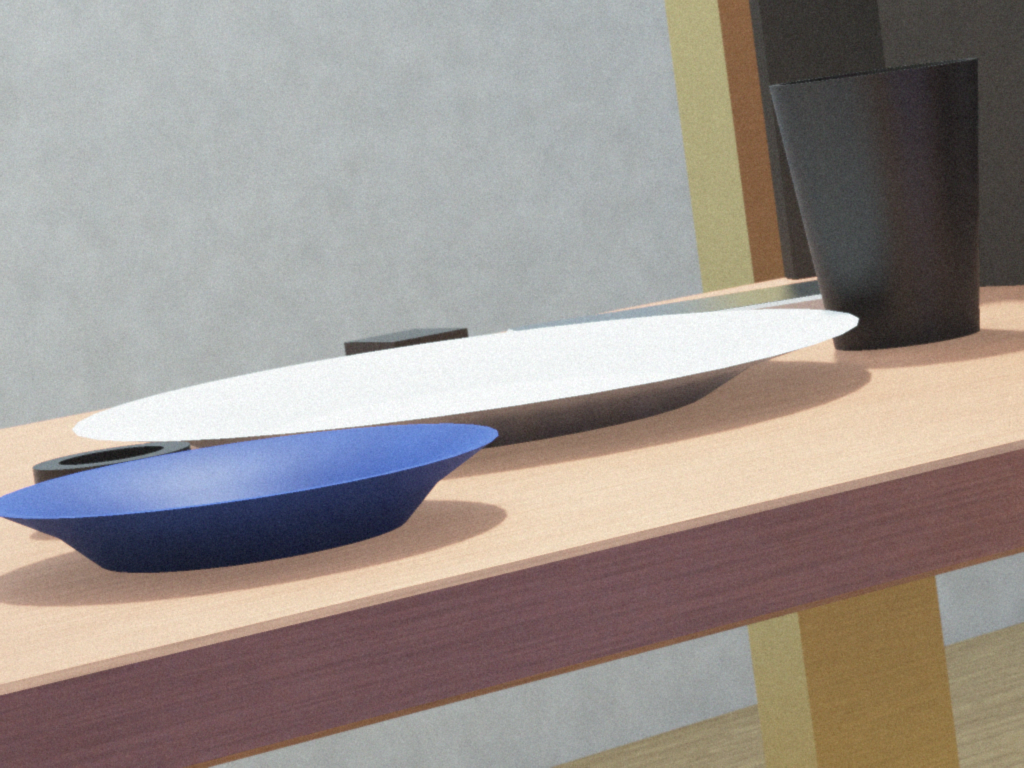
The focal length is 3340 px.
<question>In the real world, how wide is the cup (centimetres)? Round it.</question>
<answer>6 centimetres</answer>
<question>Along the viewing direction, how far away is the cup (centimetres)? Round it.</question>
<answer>117 centimetres</answer>
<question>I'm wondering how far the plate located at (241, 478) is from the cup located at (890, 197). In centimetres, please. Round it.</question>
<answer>31 centimetres</answer>
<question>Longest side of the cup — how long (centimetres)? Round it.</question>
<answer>10 centimetres</answer>
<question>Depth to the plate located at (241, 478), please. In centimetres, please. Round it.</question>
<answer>96 centimetres</answer>
